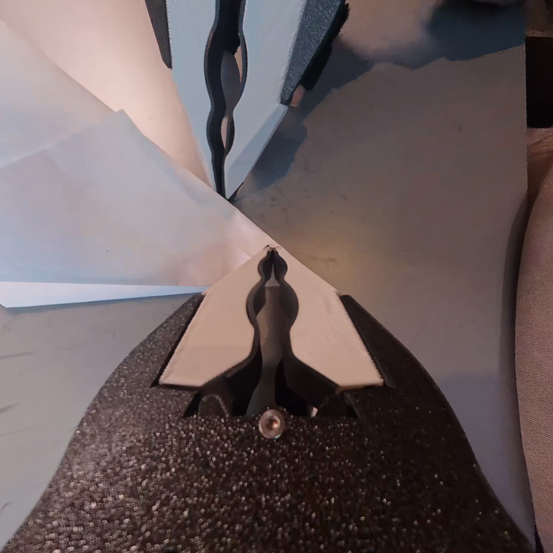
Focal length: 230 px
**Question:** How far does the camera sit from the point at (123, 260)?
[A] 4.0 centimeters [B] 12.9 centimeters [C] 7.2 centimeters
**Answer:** B

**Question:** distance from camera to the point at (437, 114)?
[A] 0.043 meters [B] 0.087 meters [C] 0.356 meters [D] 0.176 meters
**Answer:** D

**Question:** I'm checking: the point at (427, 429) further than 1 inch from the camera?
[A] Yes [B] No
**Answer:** A

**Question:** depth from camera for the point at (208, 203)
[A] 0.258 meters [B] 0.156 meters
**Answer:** B

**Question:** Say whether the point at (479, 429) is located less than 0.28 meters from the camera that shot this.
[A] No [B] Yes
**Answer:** B

